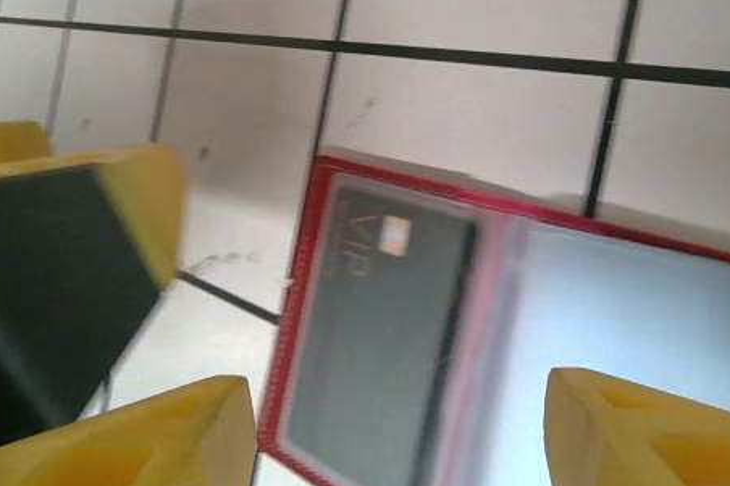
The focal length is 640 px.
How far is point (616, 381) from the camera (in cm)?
8.3
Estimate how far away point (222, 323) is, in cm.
24.8
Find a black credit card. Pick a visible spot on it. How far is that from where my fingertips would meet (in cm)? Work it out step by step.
Where the fingertips would meet: pixel (396, 406), depth ≈ 9.3 cm
Black credit card: pixel (388, 297), depth ≈ 19.8 cm
Forward = object depth − fingertip depth = 19.8 − 9.3 = 10.5 cm
Right of the fingertips ≈ 0.0 cm
Down from the fingertips ≈ 0.5 cm
Straight-line distance = √(forward² + right² + down²) = √(10.5² + 0.0² + 0.5²) = 10.5 cm
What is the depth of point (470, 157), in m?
0.188
